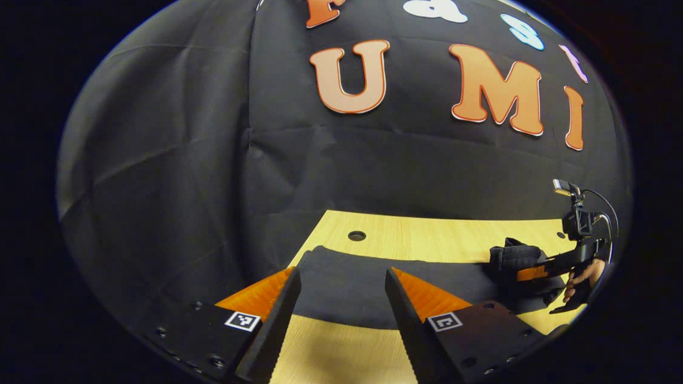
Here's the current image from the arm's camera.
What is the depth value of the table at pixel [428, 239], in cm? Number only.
53.6

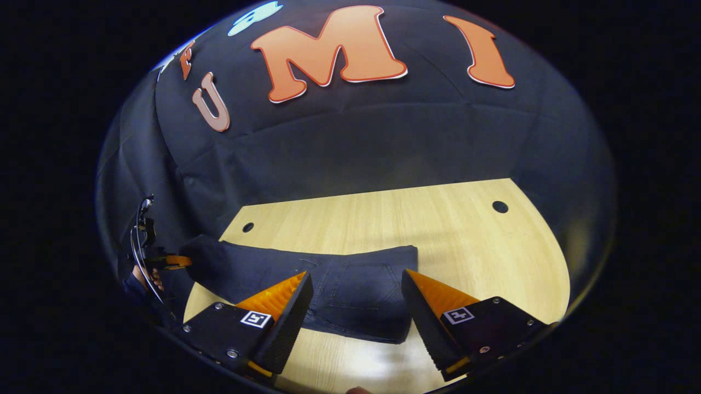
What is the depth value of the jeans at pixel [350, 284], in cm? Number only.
28.4

